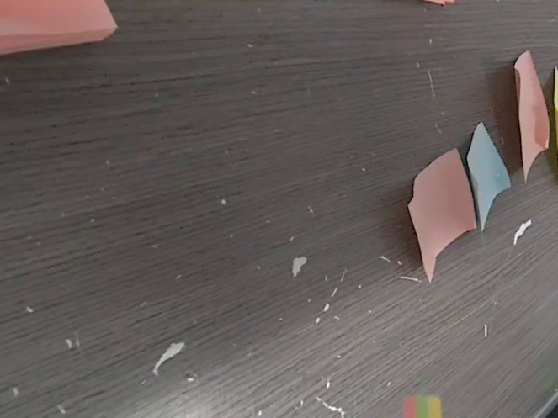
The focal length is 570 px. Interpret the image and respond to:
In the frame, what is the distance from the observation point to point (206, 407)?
249 mm

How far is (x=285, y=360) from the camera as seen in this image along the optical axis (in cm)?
27.6

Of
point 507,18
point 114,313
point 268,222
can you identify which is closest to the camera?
point 114,313

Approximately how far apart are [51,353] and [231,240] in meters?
0.082

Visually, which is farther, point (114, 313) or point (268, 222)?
point (268, 222)

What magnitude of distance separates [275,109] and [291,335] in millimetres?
101

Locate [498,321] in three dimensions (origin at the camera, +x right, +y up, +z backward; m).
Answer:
(0.169, -0.080, -0.404)

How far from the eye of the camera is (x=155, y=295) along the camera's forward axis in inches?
9.40

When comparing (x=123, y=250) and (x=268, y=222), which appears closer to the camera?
(x=123, y=250)

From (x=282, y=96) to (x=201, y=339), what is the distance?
0.113 m

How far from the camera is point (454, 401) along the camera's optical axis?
364mm

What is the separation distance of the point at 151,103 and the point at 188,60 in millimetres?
24

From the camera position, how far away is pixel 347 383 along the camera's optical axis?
0.987 ft

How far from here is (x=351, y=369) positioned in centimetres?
30.2

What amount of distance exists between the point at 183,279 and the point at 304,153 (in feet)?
0.284

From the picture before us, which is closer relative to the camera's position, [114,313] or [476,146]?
[114,313]

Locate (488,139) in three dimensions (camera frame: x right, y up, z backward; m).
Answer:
(0.153, 0.048, -0.396)

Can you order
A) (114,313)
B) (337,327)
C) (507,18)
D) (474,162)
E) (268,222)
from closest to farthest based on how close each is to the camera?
(114,313) < (268,222) < (337,327) < (474,162) < (507,18)

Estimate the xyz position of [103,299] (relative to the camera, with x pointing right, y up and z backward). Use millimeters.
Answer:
(-61, -33, -226)

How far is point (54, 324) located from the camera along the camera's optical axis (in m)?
0.216

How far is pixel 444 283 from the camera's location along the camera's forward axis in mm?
360

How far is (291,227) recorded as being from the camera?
28.3cm

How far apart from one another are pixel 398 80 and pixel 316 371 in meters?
0.167
